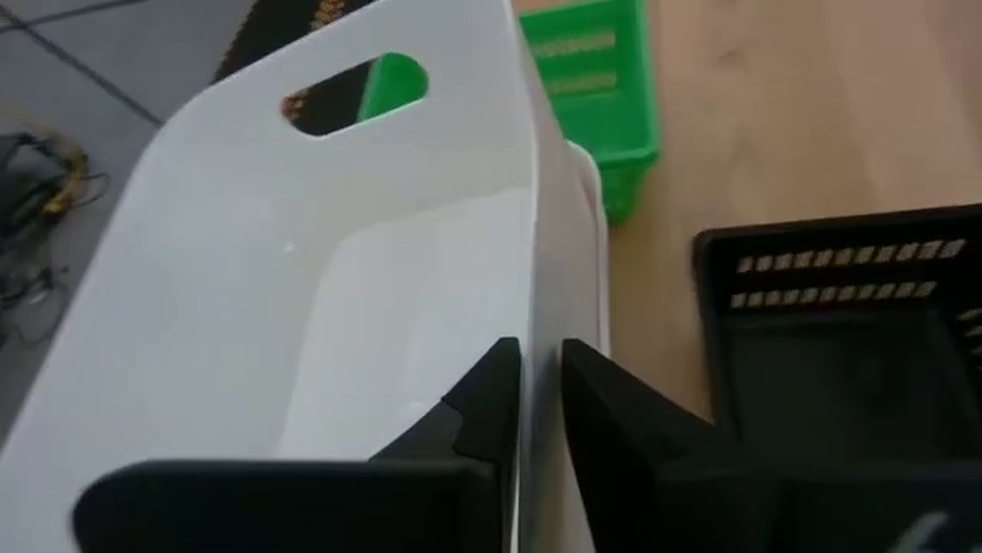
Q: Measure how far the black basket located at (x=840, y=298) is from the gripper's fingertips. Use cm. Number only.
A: 17.5
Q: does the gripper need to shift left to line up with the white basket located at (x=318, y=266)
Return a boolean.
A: true
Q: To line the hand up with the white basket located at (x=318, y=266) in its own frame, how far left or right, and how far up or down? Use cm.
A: left: 9.8, down: 2.2
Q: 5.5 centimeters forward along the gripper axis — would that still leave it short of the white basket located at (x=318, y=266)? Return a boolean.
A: true
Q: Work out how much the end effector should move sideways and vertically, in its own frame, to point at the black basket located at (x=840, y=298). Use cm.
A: right: 13.9, down: 2.5
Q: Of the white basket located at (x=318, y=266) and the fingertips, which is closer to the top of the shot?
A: the white basket located at (x=318, y=266)
